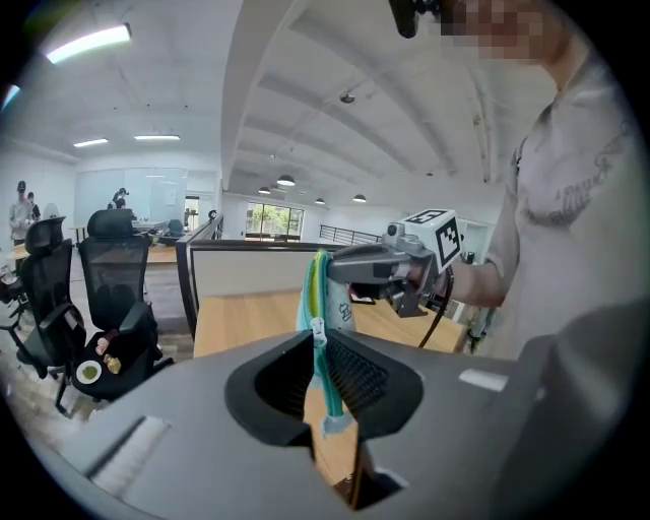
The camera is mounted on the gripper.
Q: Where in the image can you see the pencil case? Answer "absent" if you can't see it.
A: (x=319, y=295)
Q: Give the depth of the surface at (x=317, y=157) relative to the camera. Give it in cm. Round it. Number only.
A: 512
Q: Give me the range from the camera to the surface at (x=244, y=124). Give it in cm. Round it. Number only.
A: 314
